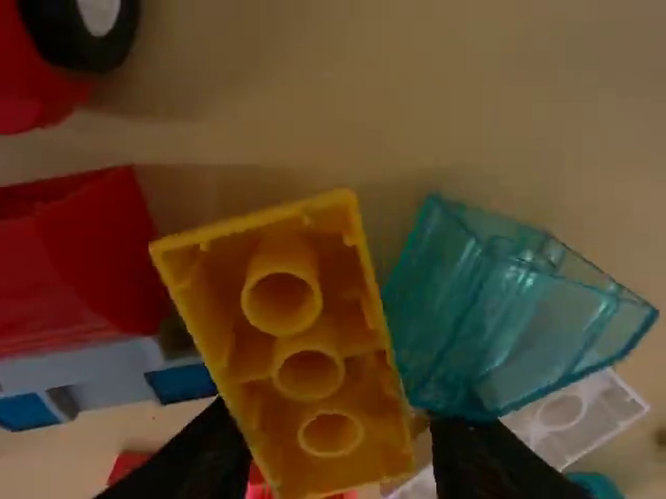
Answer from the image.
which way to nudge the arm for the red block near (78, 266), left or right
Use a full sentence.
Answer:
To reach the red block near (78, 266), the hand has to go left.
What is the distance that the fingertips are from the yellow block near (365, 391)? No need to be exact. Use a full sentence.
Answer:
The yellow block near (365, 391) lies roughly 2 centimeters from the fingertips.
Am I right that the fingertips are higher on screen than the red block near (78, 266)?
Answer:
No.
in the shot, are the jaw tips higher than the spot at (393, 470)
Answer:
Yes.
